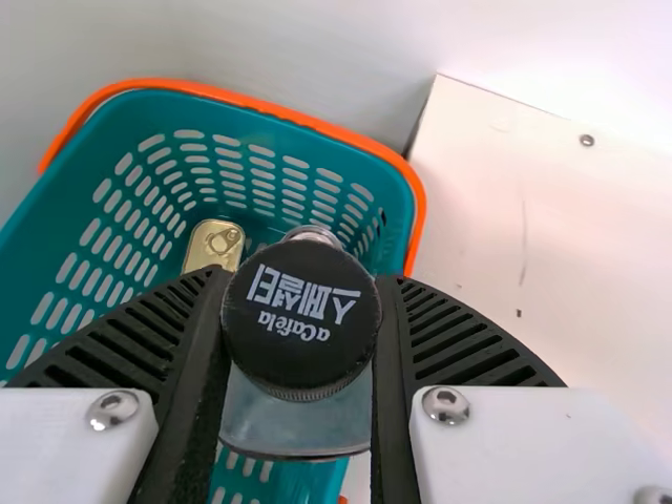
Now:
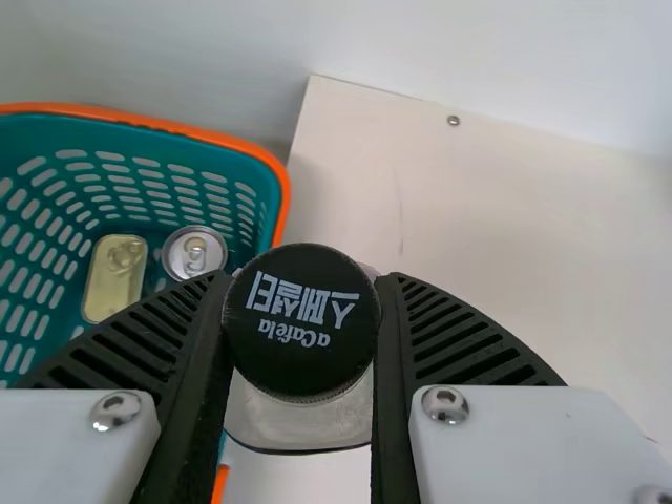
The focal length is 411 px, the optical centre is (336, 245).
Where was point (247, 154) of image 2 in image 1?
[376, 157]
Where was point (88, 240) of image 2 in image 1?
[184, 222]
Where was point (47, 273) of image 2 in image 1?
[146, 251]
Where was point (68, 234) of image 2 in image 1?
[169, 214]
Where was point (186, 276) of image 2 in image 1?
hidden
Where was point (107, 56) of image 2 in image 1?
[225, 35]
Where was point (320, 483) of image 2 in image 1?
out of view
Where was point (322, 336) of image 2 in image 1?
moved
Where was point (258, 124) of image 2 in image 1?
[364, 120]
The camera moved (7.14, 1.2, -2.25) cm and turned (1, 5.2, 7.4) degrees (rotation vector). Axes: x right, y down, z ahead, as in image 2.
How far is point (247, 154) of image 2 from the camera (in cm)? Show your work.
Match in image 1: (376, 157)
Lens distortion: small
Corrected for the turn = (376, 157) rotated by (-1, -5.2, -7.4) degrees = (327, 163)
Disparity in x = 327 - 247 = 80 px
Pixels from centre = 327 - 336 = -9 px
Depth = (focal length * move right - pixels from centre * move ahead) / disparity = (411 * 7.14 - (-9) * (-2.25)) / 80 = (2934.54 - 20.25) / 80 = 2914.29 / 80 = 36.4 cm
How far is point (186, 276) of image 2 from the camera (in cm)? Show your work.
Match in image 1: hidden, so can't triangulate
Estimated depth ~ 34.6 cm
